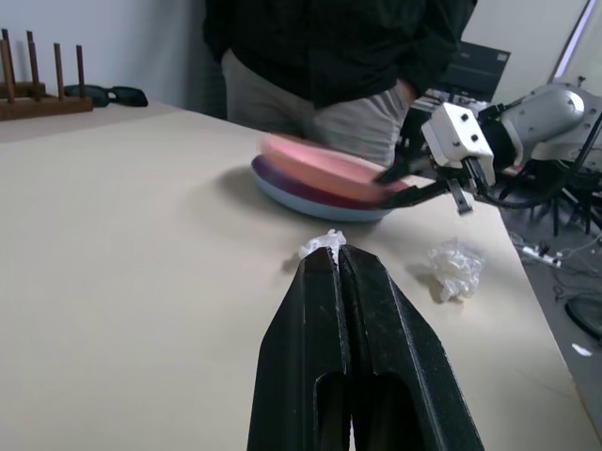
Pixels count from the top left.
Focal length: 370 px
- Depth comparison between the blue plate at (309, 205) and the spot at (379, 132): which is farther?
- Farther: the spot at (379, 132)
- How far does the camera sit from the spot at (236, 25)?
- Approximately 79.9 cm.
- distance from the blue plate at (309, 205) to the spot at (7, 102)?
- They're about 46.0 cm apart.
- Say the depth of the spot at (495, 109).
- Roughly 34.7 cm from the viewpoint.
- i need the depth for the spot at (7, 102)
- Looks like 50.3 cm.
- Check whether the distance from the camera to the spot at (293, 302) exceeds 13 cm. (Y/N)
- N
